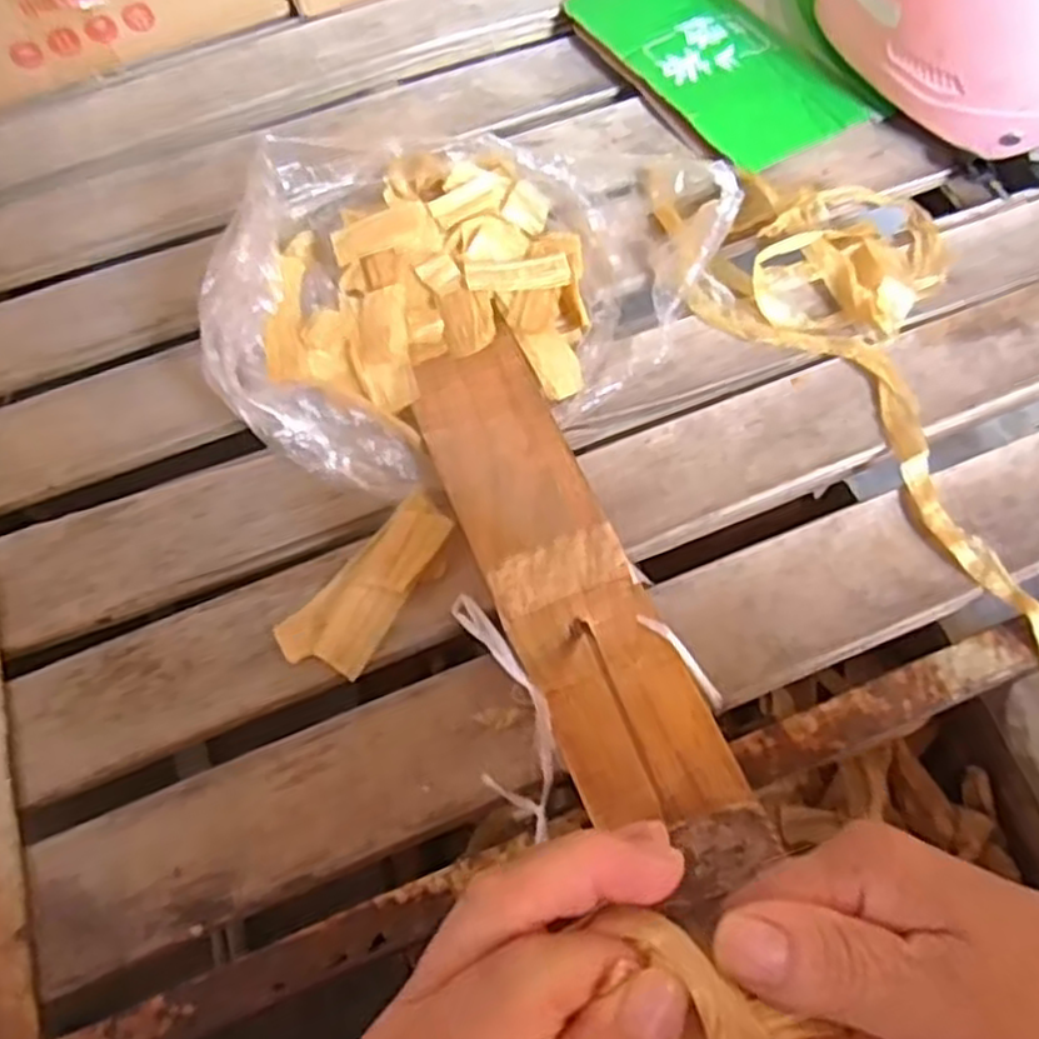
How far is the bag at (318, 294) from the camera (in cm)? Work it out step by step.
Endpoints: (199, 318), (623, 318)
Physical size ≈ 20.5 cm
Size in pixels = 623 − 199 = 424 px
Focal length ≈ 900 px
Depth = focal length × physical size / size in pixels = 900 × 20.5 / 424 = 43.5 cm
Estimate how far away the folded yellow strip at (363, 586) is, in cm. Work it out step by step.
Endpoints: (294, 665), (447, 514)
Physical size ≈ 9.6 cm
Size in pixels = √((447 − 294)² + (665 − 514)²) = 215 px
Depth = focal length × physical size / size in pixels = 900 × 9.6 / 215 = 40.2 cm
